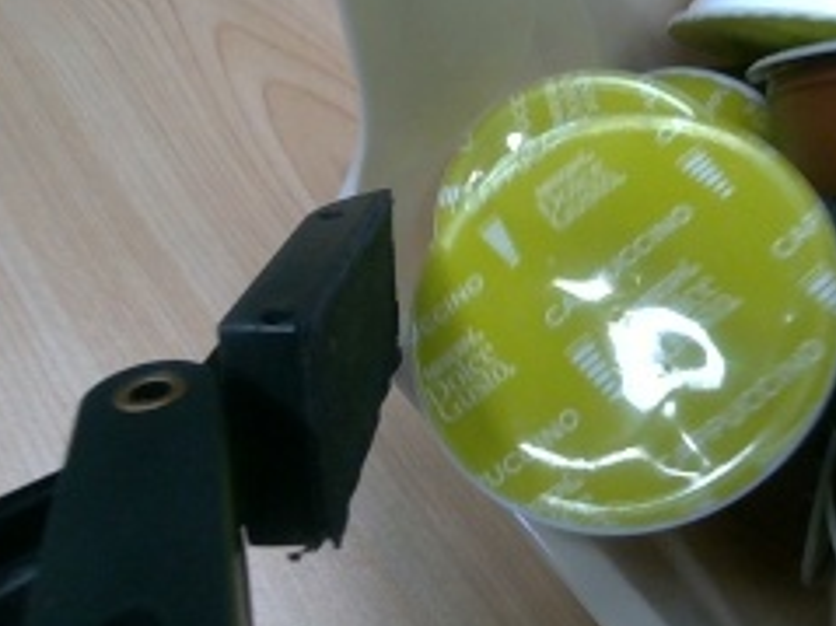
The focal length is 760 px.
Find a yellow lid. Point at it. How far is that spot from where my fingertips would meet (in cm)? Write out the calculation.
Where the fingertips would meet: pixel (580, 260), depth ≈ 11.2 cm
Yellow lid: pixel (631, 299), depth ≈ 8.5 cm
Forward = object depth - fingertip depth = 8.5 - 11.2 = -2.7 cm
Right of the fingertips ≈ 0.4 cm
Down from the fingertips ≈ 0.3 cm
Distance = √(forward² + right² + down²) = √((-2.7)² + 0.4² + 0.3²) = 2.7 cm
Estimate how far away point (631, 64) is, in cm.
14.5
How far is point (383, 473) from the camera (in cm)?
15.6
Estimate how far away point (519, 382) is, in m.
0.086
